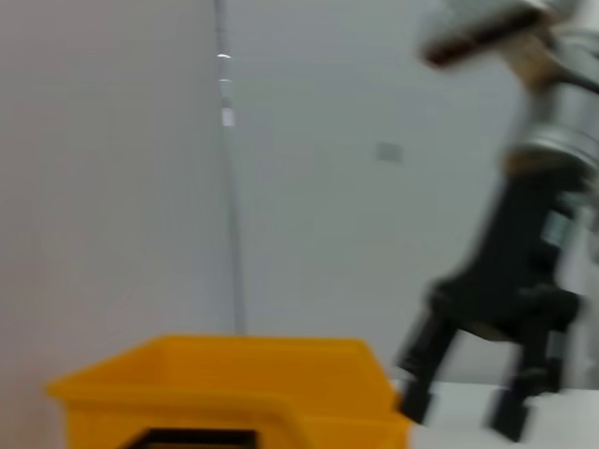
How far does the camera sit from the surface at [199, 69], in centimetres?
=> 88 cm.
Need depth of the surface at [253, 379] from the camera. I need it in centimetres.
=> 61 cm.
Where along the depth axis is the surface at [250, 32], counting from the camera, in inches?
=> 36 in.
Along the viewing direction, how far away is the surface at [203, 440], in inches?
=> 18 in.
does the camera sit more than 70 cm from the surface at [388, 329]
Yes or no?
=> Yes.
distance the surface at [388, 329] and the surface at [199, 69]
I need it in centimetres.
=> 37 cm.
